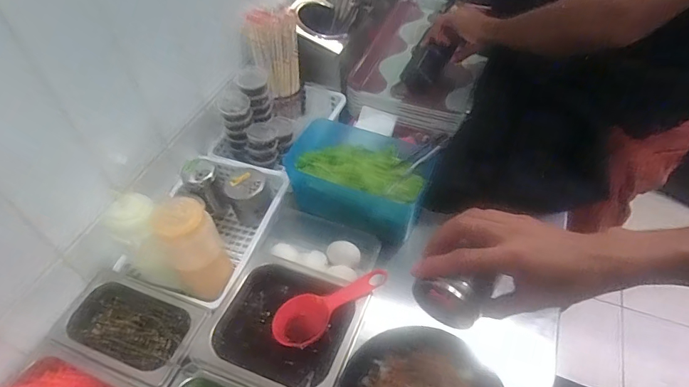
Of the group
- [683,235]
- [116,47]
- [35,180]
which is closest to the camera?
[683,235]

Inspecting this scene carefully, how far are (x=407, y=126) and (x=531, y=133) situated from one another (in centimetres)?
23.5

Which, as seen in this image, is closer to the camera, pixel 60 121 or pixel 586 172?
pixel 60 121

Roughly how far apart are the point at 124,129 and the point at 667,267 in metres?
0.617

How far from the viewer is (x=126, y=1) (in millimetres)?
542

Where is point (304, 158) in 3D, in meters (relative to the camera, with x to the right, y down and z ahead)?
(-0.061, -0.054, 0.677)

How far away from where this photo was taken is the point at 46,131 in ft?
1.572

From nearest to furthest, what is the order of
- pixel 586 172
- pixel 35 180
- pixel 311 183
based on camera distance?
pixel 35 180 < pixel 311 183 < pixel 586 172

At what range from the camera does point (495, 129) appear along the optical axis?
813 mm

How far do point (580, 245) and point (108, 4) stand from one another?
0.572 metres

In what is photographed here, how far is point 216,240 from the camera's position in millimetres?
547

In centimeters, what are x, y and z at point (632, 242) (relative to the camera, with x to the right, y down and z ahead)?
(24.3, 4.1, 35.3)

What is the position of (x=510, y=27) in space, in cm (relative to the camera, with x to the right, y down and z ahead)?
(25.1, -25.0, 64.5)

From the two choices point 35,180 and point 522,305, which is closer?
point 522,305

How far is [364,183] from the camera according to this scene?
0.642 m

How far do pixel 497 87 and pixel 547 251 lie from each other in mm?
486

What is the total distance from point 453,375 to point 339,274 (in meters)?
0.205

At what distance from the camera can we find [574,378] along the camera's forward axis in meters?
1.302

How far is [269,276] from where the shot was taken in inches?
22.40

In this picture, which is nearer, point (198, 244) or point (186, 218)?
point (186, 218)

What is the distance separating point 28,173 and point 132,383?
0.256 meters

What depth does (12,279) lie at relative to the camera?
1.553 ft

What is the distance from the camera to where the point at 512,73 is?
73.5cm
